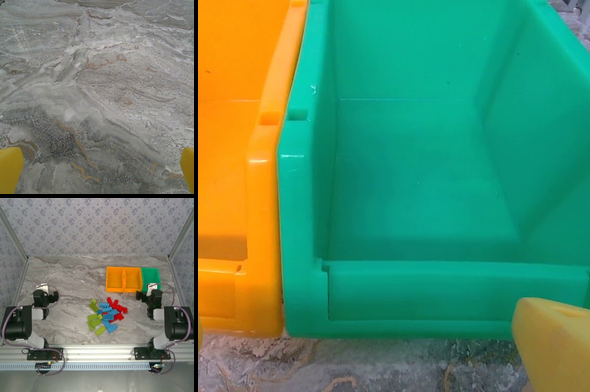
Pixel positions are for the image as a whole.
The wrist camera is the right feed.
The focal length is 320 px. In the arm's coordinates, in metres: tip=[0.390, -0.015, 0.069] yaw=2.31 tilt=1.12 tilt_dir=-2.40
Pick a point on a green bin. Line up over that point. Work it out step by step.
Green bin: at (418, 163)
Where the gripper would land: (357, 339)
Error right in the image ≈ 0.039 m
Error up in the image ≈ 0.107 m
Image right, in the arm's axes = (cos(yaw), sin(yaw)) = (cos(2.31), sin(2.31)) = (-0.674, 0.739)
Image up, in the arm's axes = (-sin(yaw), cos(yaw)) = (-0.739, -0.674)
Move = error right × image right + error up × image up = 0.039 × (-0.674, 0.739) + 0.107 × (-0.739, -0.674) = (-0.105, -0.043) m
New position = tip + move = (0.390, -0.015) + (-0.105, -0.043) = (0.285, -0.058) m
Distance to move = √((-0.105)² + (-0.043)²) = 0.113 m
Lined up before moving (within 0.02 m)? 0.113 ≥ 0.02, so no
